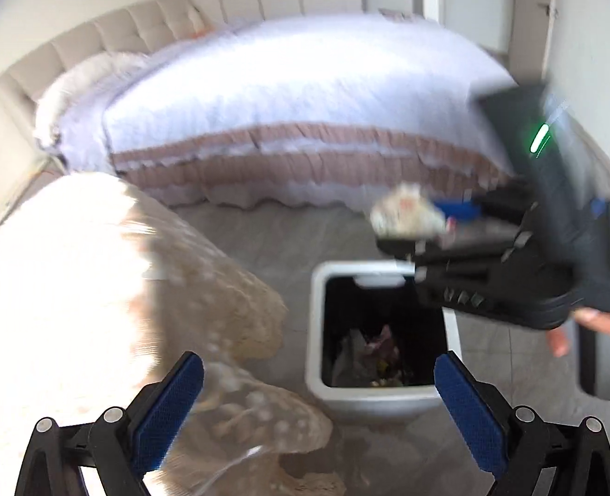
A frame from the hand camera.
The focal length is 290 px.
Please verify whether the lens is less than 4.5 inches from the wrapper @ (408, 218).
nope
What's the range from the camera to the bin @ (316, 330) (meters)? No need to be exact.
0.37 meters
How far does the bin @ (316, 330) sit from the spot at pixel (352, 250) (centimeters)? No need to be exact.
46 centimeters
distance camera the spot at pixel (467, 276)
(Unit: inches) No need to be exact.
5 inches
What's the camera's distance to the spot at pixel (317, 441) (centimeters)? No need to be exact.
28 centimeters
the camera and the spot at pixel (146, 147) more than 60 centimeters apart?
yep
